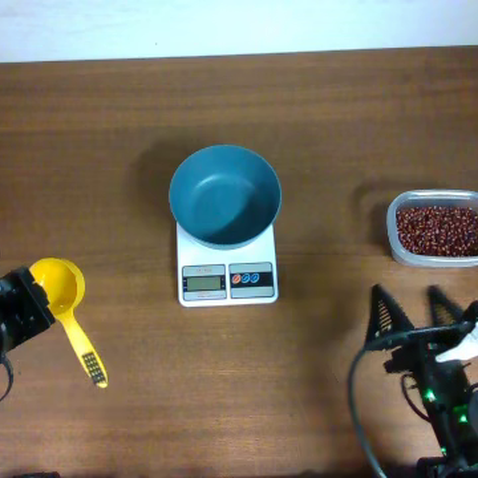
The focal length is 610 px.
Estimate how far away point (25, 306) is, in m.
0.592
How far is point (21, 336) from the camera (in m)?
0.599
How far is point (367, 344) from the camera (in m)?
0.724
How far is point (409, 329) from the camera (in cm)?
68.1
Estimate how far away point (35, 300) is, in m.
0.590
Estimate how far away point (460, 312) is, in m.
0.750
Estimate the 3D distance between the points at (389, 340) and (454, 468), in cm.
14.7
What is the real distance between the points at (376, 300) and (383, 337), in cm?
4.7
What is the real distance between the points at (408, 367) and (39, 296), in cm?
43.7
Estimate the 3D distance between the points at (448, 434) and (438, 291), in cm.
18.9
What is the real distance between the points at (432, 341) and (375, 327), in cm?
6.9
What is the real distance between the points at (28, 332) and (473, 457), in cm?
46.4
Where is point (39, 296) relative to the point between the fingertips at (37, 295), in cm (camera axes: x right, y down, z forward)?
0.5, 0.0, -1.1
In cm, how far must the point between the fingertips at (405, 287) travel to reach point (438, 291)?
4.8
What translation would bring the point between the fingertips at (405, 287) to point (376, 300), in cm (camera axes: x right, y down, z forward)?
-4.5, 1.4, -3.0
